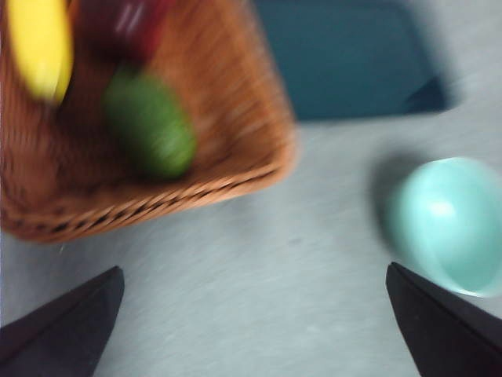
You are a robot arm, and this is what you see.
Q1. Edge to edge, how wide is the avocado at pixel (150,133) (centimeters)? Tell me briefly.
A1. The estimated width of the avocado at pixel (150,133) is 4.5 centimeters.

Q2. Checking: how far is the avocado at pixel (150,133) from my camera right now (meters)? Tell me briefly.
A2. The camera sees the avocado at pixel (150,133) at a depth of 0.226 meters.

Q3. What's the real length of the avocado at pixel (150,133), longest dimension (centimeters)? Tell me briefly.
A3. Measured along its longest side, the avocado at pixel (150,133) is about 7.6 centimeters.

